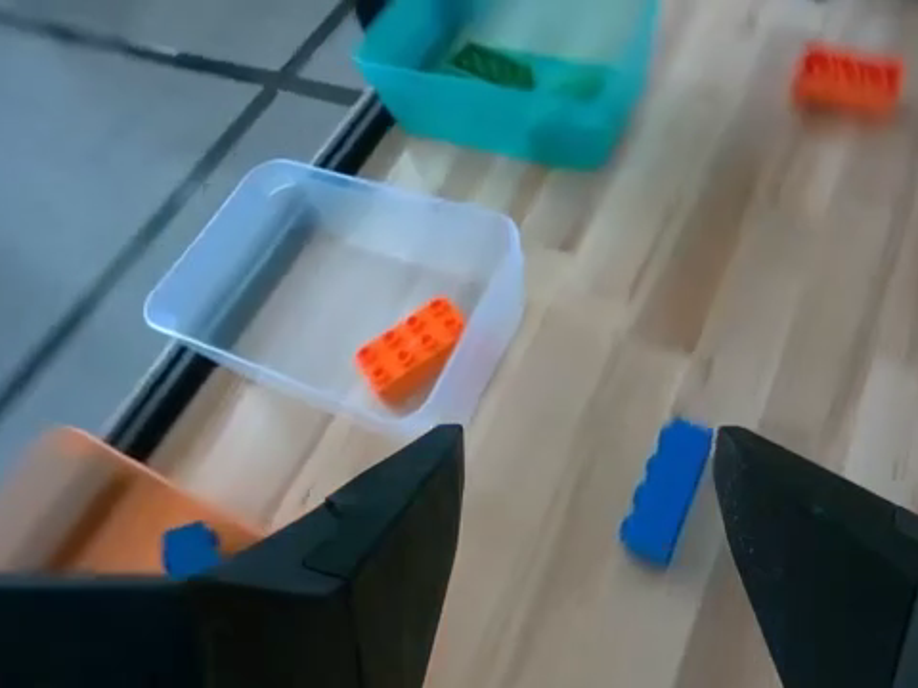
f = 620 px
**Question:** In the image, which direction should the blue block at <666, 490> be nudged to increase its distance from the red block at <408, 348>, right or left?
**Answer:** Right

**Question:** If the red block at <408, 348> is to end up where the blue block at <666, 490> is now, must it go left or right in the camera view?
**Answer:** Right

